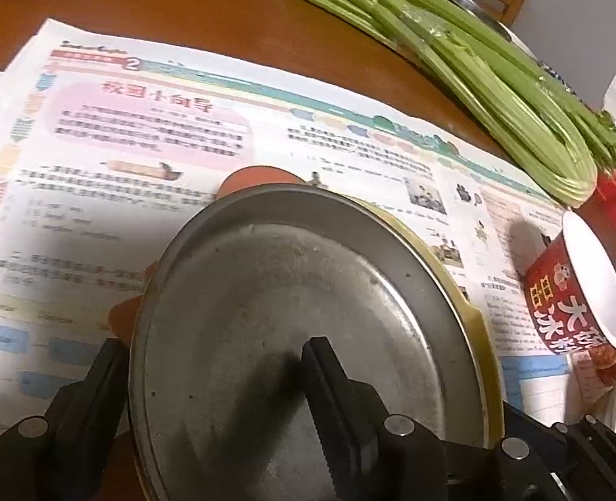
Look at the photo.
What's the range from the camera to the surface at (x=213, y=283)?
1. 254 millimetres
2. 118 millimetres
2. 118 millimetres
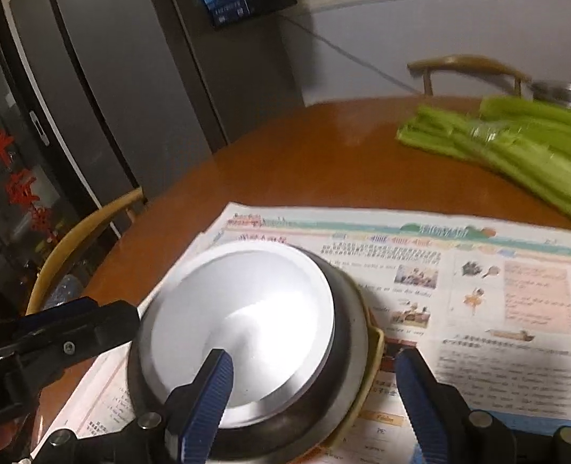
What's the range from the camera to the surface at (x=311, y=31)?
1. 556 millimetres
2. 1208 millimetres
2. 1208 millimetres
